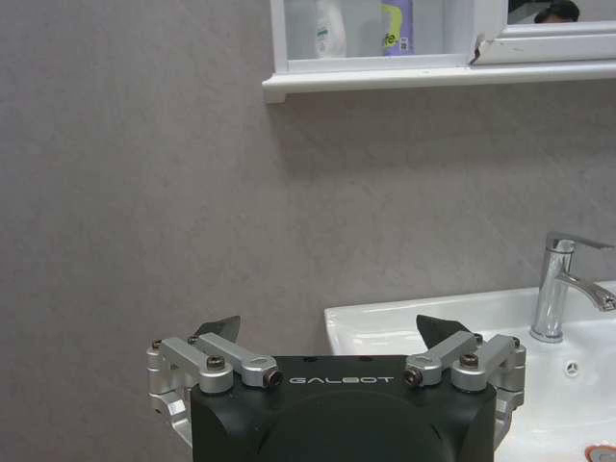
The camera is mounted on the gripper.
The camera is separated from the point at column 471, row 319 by 69.5 cm.
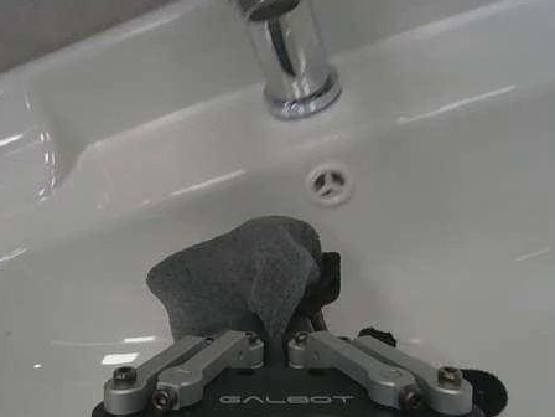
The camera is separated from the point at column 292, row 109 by 30.7 cm.
